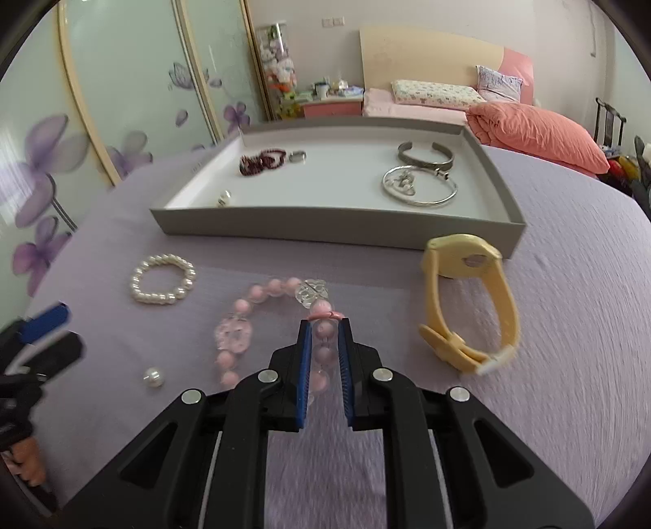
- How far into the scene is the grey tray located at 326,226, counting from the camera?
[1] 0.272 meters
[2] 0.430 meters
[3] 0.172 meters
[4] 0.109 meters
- [3] 0.172 meters
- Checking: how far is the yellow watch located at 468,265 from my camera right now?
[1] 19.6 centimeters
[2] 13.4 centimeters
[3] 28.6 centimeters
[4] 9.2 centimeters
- [2] 13.4 centimeters
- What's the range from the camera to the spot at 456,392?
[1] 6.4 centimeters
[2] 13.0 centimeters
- [1] 6.4 centimeters
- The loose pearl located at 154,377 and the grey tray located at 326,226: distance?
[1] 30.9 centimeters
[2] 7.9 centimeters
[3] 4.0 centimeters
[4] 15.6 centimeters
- [4] 15.6 centimeters
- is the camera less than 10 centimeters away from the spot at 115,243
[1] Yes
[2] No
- [2] No
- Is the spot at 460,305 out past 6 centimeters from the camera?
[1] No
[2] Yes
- [2] Yes
